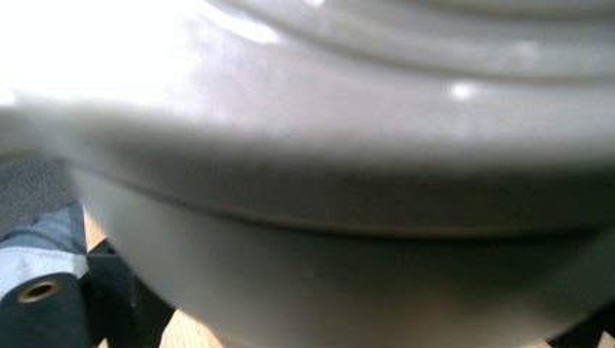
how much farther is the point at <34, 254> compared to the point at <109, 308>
approx. 215 mm
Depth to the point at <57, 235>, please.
approx. 306 mm
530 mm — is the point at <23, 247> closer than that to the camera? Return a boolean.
true
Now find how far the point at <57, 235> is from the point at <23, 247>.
approx. 25 mm
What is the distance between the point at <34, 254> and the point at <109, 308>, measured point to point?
approx. 299 mm
